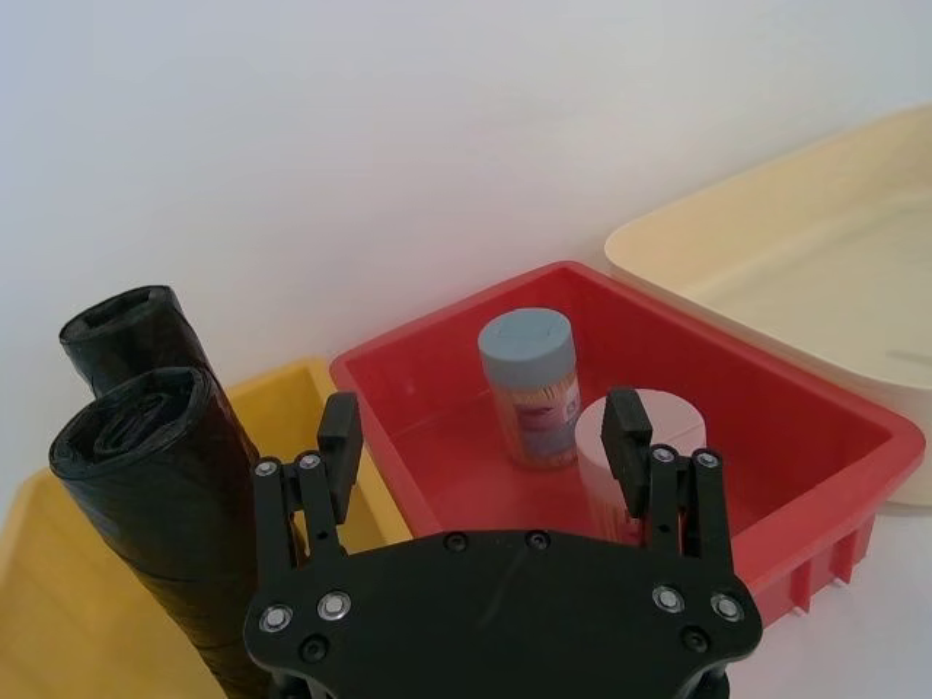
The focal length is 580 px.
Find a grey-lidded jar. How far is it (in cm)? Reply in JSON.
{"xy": [530, 389], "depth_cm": 29.6}
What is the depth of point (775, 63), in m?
0.464
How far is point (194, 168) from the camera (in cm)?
32.3
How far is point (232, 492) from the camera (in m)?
0.168
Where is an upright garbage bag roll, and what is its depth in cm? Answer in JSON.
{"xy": [153, 510], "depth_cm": 15.1}
